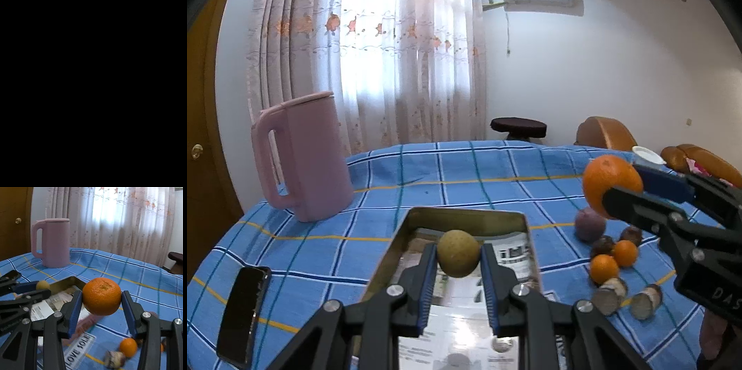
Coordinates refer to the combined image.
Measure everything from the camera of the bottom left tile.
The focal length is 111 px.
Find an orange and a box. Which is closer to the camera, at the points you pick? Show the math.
Orange: at (102, 296), depth: about 10.7 cm
Box: at (71, 283), depth: about 34.4 cm
Compare the depths: 10.7 < 34.4
Answer: orange
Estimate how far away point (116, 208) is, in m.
1.252
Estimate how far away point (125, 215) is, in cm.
135.1
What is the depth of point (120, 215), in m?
1.318
